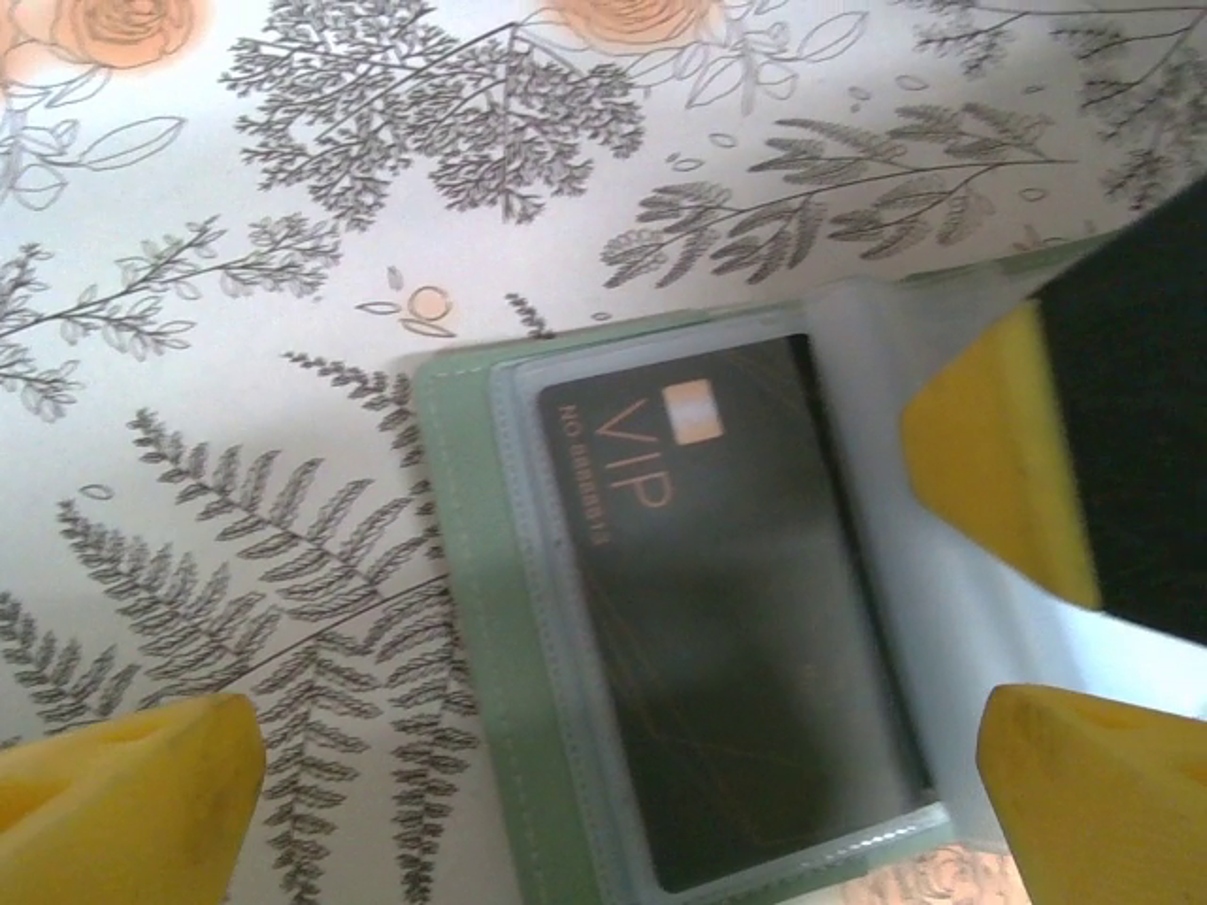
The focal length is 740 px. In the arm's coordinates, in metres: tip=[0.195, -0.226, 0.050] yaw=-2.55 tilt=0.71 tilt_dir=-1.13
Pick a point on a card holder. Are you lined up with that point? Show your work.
Card holder: at (474, 625)
Where the gripper would land if it went straight down: (601, 704)
Error right in the image ≈ -0.021 m
Error up in the image ≈ 0.013 m
Image right, in the arm's axes = (cos(yaw), sin(yaw)) = (cos(-2.55), sin(-2.55)) = (-0.830, -0.558)
Image up, in the arm's axes = (-sin(yaw), cos(yaw)) = (0.558, -0.830)
Move = error right × image right + error up × image up = -0.021 × (-0.830, -0.558) + 0.013 × (0.558, -0.830) = (0.025, 0.001) m
New position = tip + move = (0.195, -0.226) + (0.025, 0.001) = (0.220, -0.225) m
Distance to move = √(0.025² + 0.001²) = 0.025 m
Lined up (within 0.02 m)? 0.025 ≥ 0.02, so no
